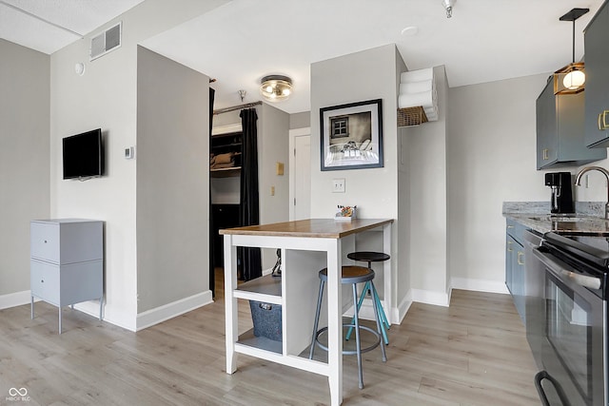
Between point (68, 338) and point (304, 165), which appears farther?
point (304, 165)

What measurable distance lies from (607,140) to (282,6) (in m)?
2.10

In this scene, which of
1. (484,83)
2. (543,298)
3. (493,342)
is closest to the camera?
(543,298)

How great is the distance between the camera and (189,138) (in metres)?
3.00

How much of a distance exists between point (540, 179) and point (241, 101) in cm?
360

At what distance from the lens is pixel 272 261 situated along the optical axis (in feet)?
14.5

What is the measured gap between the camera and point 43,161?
337 centimetres

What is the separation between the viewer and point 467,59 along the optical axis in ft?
9.37

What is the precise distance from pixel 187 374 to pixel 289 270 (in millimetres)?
912

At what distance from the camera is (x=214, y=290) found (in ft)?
11.2

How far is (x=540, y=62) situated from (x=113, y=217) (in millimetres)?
4208

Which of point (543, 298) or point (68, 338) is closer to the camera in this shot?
point (543, 298)

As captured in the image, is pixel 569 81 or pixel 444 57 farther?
pixel 444 57

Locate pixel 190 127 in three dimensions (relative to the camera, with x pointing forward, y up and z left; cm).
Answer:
(301, 73, 111)

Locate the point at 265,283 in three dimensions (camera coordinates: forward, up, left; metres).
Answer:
(1.94, -0.51, 0.24)

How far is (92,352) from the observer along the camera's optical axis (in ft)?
7.07

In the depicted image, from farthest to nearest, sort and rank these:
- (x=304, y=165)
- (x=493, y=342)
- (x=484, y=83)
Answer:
(x=304, y=165) → (x=484, y=83) → (x=493, y=342)

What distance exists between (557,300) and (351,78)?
7.19ft

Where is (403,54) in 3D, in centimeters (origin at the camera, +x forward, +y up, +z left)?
(272, 131, -88)

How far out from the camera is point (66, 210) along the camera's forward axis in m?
3.22

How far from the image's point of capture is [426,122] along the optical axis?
305 cm

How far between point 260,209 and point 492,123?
9.65 feet

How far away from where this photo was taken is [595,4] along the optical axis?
2.06 metres
